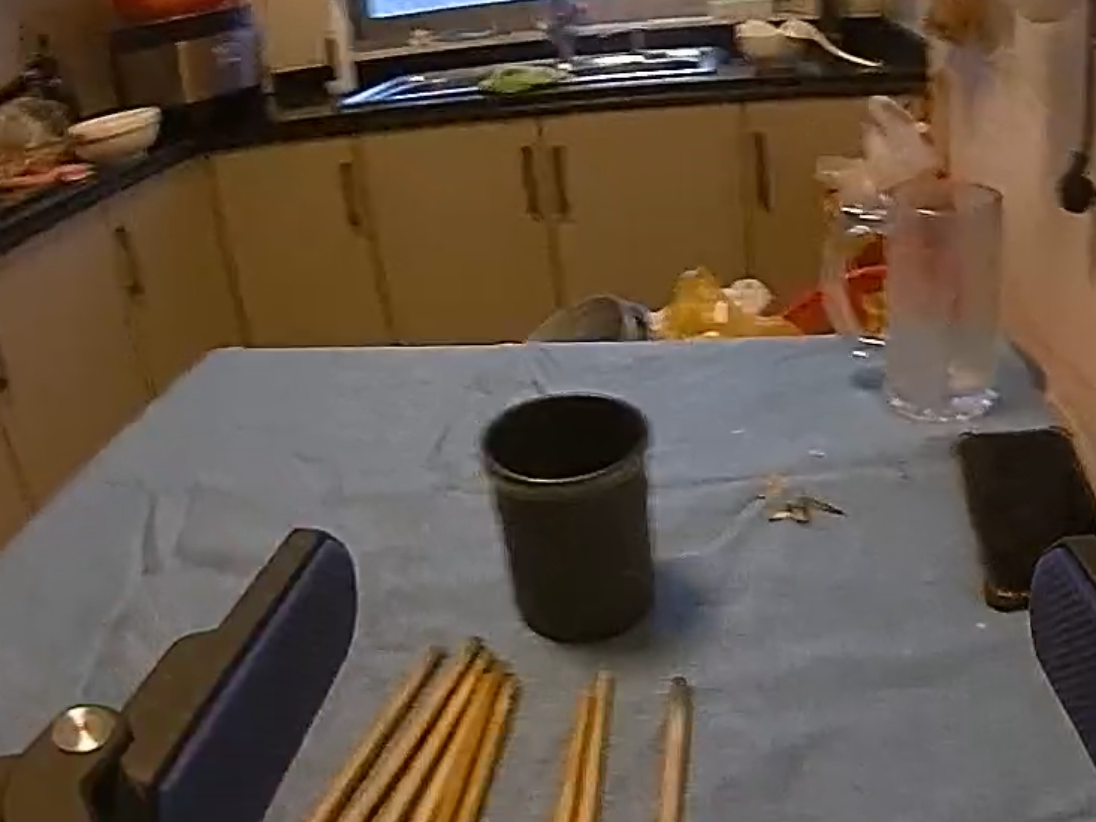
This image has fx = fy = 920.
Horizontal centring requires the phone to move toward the left.
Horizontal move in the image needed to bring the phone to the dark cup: left.
